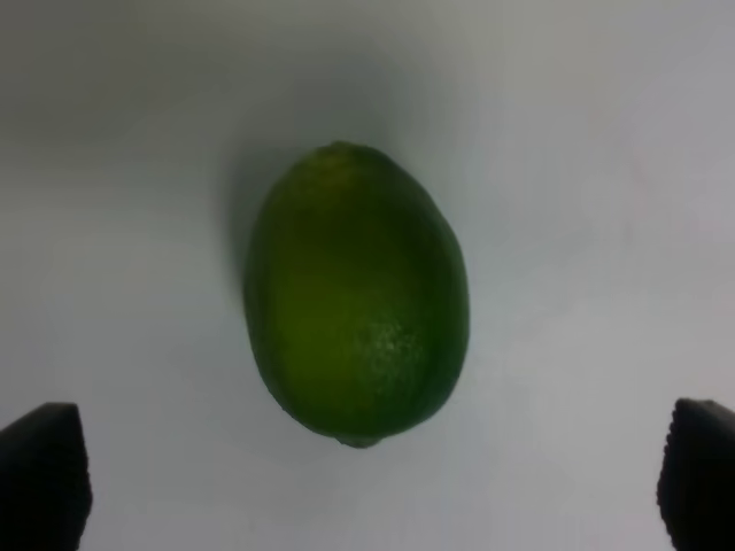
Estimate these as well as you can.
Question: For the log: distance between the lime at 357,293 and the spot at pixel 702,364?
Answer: around 11.7 cm

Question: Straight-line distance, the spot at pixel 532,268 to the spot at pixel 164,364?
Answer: around 11.4 cm

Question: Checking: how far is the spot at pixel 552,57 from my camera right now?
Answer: around 19.6 cm

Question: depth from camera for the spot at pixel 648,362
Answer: around 21.3 cm

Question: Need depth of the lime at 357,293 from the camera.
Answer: around 16.5 cm

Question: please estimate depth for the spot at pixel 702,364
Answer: around 21.3 cm

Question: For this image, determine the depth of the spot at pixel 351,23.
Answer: around 19.2 cm

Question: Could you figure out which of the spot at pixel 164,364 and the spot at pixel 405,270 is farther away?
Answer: the spot at pixel 164,364

